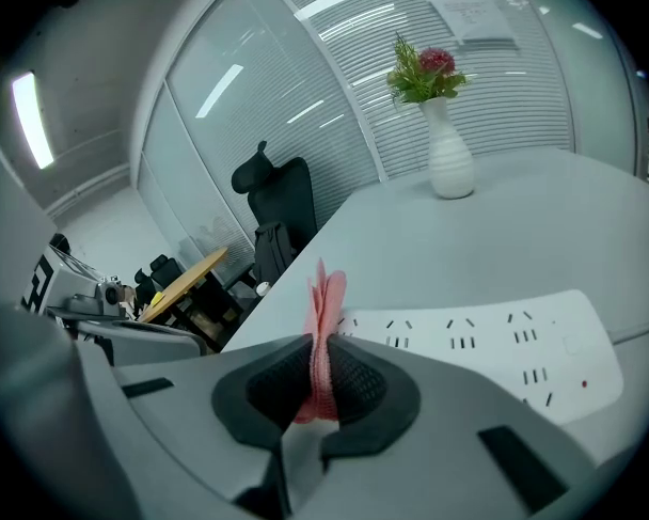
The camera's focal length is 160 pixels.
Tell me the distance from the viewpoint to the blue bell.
no blue bell visible
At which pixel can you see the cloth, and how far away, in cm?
(327,303), 10.9cm
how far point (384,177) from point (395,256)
61.5cm
